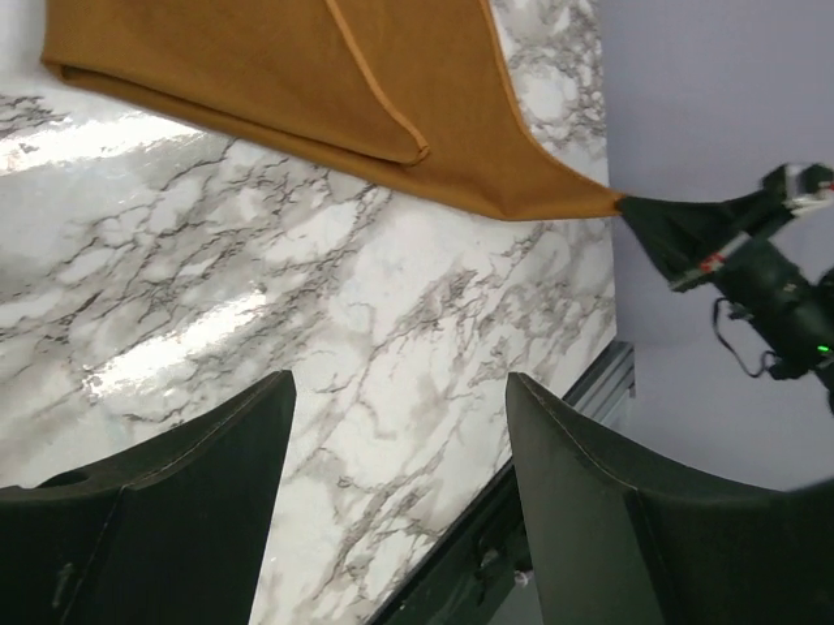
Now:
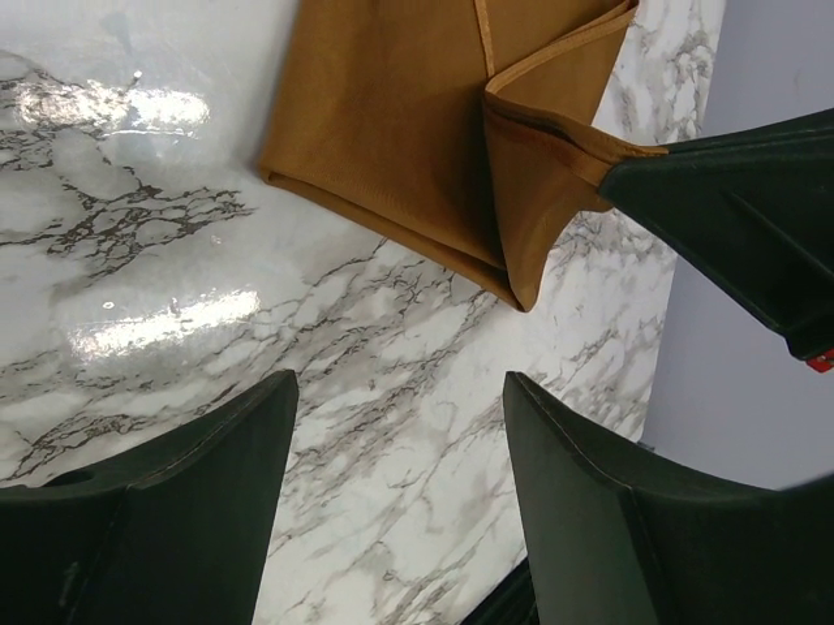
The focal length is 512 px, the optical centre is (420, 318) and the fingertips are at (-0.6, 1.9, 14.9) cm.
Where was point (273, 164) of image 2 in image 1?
[59, 56]
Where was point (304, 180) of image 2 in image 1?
[104, 72]
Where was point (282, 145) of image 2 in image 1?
[62, 31]
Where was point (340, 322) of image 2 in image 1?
[205, 225]
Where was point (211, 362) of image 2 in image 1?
[64, 271]
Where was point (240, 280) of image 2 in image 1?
[70, 188]
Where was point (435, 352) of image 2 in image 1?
[330, 252]
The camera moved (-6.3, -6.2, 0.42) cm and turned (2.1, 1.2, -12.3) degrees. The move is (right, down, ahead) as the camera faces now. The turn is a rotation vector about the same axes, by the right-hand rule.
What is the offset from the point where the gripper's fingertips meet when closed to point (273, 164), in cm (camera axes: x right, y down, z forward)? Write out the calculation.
Match in image 1: (59, 56)
Lens distortion: small
With the camera's turn undone = (59, 56) rotated by (-2.1, -1.2, 12.3) degrees = (113, 5)
Shift in x = 113 − 273 = -160 px
Pixels from centre = 113 − 420 = -307 px
Depth = (focal length × move right − pixels from centre × move ahead) ÷ shift = (512 × (-6.3) − (-307) × 0.42) ÷ (-160) = (-3225.6 − (-128.94)) ÷ (-160) = -3096.66 ÷ (-160) = 19.4 cm
Right of the camera = (x − centre x) × depth ÷ focal length = (273 − 420) × 19.4 ÷ 512 = -5.6 cm
Down from the camera = (y − centre y) × depth ÷ focal length = (164 − 318) × 19.4 ÷ 512 = -5.8 cm
Offset = (right, down, depth) − fingertips = (-5.6, -5.8, 19.4) − (-0.6, 1.9, 14.9) = (-5.0, -7.7, 4.5) cm
Between the fingers? no
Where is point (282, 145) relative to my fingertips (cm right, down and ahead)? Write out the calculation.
Match in image 1: (62, 31)
Lens distortion: small
With the camera's turn undone = (62, 31) rotated by (-2.1, -1.2, 12.3) degrees = (121, -18)
Shift in y = -18 − 145 = -163 px
Pixels from centre = -18 − 318 = -336 px
Depth = (focal length × move down − pixels from centre × move ahead) ÷ shift = (512 × (-6.2) − (-336) × 0.42) ÷ (-163) = (-3174.4 − (-141.12)) ÷ (-163) = -3033.28 ÷ (-163) = 18.6 cm
Right of the camera = (x − centre x) × depth ÷ focal length = (282 − 420) × 18.6 ÷ 512 = -5.0 cm
Down from the camera = (y − centre y) × depth ÷ focal length = (145 − 318) × 18.6 ÷ 512 = -6.3 cm
Offset = (right, down, depth) − fingertips = (-5.0, -6.3, 18.6) − (-0.6, 1.9, 14.9) = (-4.4, -8.2, 3.7) cm
Between the fingers? no
